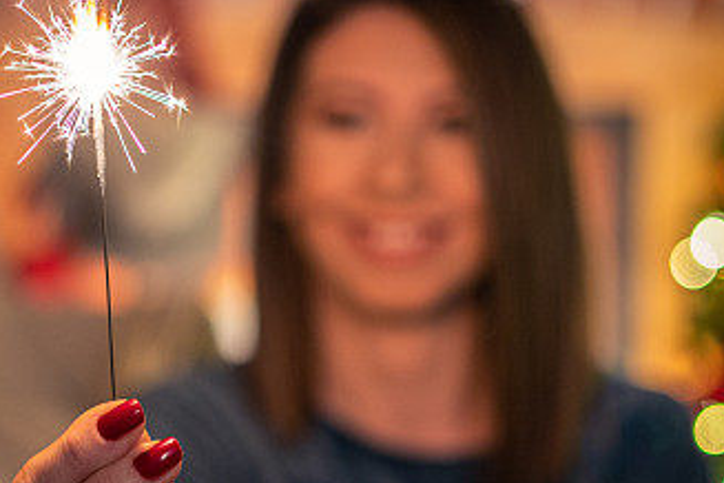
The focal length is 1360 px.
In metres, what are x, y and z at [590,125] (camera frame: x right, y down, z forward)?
(0.50, -0.26, 2.99)

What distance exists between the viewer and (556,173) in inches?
32.3

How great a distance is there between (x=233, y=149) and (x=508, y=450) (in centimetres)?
235

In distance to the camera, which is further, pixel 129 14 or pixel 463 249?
pixel 463 249

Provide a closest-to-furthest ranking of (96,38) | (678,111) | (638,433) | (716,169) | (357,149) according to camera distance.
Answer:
(96,38) < (357,149) < (638,433) < (716,169) < (678,111)

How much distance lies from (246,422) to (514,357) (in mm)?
166

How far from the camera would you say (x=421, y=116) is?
742 millimetres

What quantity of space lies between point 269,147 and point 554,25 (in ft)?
7.23

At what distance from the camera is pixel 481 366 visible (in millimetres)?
838

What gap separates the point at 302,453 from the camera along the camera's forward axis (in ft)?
2.70

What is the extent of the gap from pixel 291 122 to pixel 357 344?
138 mm

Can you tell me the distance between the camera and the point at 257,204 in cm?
82

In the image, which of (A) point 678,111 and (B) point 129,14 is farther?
(A) point 678,111

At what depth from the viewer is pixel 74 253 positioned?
9.61 ft

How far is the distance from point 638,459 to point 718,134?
60.0 inches

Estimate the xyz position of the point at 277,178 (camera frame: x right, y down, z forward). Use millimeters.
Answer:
(-50, -38, 817)

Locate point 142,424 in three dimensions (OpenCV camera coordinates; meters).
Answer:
(-0.06, 0.05, 0.39)

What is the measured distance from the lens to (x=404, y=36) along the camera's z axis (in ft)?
2.55

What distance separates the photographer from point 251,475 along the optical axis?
0.80 m

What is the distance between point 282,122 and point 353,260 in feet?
0.39

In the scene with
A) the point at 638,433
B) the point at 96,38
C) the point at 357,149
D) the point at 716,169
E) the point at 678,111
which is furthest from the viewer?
the point at 678,111

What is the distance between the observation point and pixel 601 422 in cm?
86

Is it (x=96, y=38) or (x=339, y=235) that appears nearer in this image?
(x=96, y=38)
